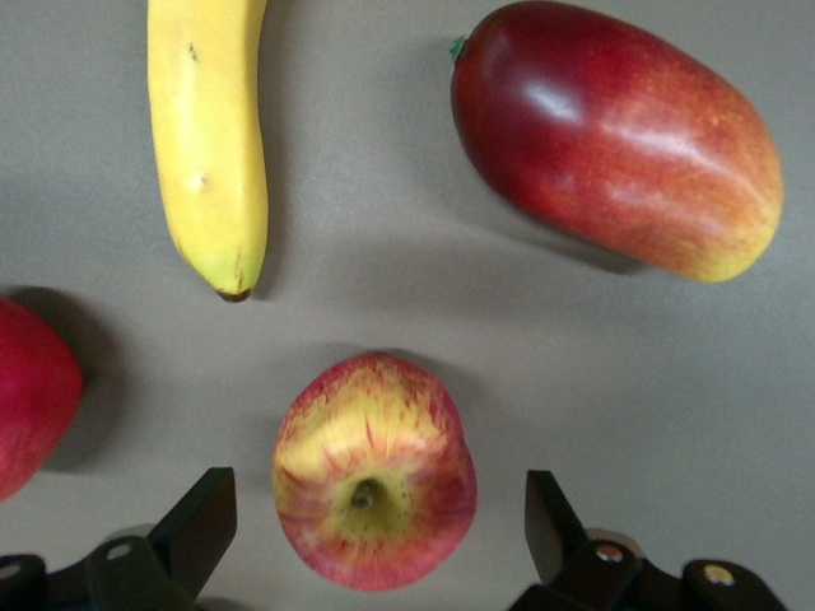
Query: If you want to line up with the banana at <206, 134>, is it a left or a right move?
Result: From what I can see, left.
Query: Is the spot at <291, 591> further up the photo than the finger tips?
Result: No.
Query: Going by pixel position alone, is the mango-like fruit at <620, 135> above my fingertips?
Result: Yes.
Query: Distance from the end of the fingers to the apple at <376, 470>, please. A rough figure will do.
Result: Looks like 2 centimeters.
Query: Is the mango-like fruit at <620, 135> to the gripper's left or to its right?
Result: Pretty sure it's right.
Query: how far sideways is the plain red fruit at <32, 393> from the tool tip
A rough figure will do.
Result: It's 12 centimeters left.
